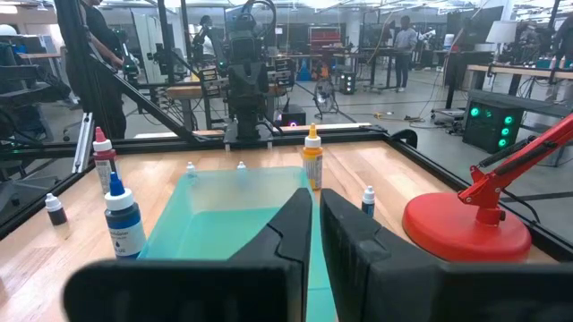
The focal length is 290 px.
<question>What's the distance between the gripper's fingertips and the red-capped food coloring bottle located at (104, 155)? Use a full sentence.</question>
<answer>The Euclidean distance from the gripper fingertips to the red-capped food coloring bottle located at (104, 155) is 14.1 inches.</answer>
<question>I need to know which of the orange bottle located at (311, 150) and the blue-capped bottle located at (122, 211) is closer to the gripper fingertips. Use a full sentence.</question>
<answer>Checking the orange bottle located at (311, 150) against the blue-capped bottle located at (122, 211), the one nearer my gripper is the blue-capped bottle.</answer>
